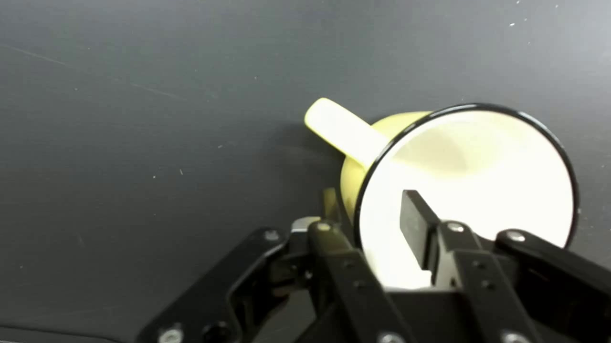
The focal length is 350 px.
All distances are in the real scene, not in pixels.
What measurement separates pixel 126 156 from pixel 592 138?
30.2cm

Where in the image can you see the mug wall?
(352,183)

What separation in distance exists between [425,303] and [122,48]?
0.213 m

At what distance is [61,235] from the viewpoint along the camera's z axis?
0.231m

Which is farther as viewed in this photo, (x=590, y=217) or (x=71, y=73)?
(x=590, y=217)

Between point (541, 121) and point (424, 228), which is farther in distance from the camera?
point (541, 121)

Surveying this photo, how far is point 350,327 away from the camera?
0.248 ft

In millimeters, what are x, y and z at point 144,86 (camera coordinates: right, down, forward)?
(-99, -53, 213)

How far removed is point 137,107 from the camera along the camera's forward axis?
216 millimetres

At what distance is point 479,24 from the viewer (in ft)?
0.698

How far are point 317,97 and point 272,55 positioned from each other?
0.037 m

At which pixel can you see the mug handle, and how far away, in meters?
(346, 131), 0.176 meters

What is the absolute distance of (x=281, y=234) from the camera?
4.70 inches

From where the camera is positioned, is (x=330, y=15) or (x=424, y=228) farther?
(x=330, y=15)

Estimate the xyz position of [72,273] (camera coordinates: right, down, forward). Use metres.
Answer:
(-0.158, 0.068, 0.236)

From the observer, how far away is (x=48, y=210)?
0.227m

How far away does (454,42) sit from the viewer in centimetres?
21.4

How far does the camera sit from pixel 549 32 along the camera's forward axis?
0.215 metres
